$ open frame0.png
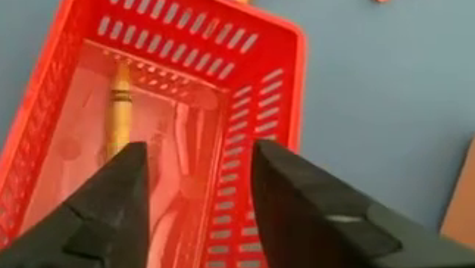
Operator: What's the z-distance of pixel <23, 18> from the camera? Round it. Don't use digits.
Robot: Twenty-three centimetres.
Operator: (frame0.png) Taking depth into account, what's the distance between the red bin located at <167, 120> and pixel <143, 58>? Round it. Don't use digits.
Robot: Four centimetres.
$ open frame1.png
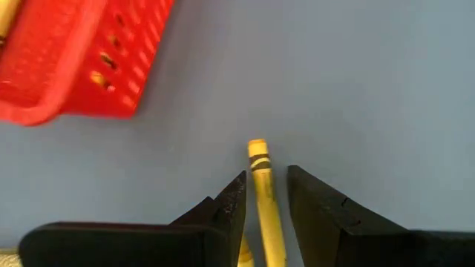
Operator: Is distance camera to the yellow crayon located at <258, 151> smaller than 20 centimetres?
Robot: Yes.
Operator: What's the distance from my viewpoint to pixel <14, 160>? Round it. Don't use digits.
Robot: Twelve centimetres.
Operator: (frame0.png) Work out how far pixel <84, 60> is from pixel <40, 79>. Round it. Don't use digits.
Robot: Seven centimetres.
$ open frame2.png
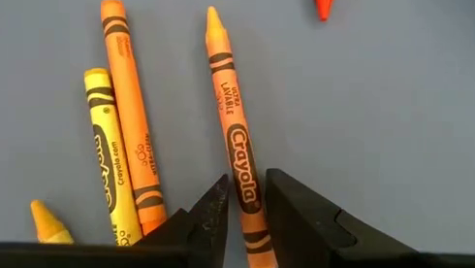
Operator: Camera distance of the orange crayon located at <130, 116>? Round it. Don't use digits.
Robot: Ten centimetres.
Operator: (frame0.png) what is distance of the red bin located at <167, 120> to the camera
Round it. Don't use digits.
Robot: Twenty-five centimetres.
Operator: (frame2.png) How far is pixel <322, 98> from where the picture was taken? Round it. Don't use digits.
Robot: Eleven centimetres.
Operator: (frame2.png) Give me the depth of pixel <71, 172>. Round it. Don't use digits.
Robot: Ten centimetres.
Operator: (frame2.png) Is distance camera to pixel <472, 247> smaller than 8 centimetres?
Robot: No.
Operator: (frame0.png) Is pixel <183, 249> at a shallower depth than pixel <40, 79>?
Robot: No.
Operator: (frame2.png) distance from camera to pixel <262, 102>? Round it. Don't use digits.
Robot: Eleven centimetres.
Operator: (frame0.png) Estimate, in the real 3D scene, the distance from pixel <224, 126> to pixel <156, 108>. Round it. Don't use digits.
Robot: Four centimetres.
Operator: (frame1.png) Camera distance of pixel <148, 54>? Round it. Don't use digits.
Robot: Eleven centimetres.
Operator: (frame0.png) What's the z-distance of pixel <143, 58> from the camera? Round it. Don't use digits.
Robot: Twenty-five centimetres.
